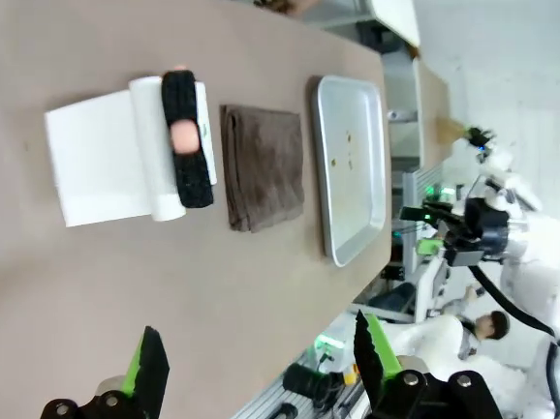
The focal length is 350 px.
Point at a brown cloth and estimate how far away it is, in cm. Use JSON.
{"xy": [262, 139], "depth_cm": 46.0}
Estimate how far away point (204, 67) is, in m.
0.377
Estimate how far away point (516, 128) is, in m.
2.668
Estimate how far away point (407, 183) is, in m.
1.827
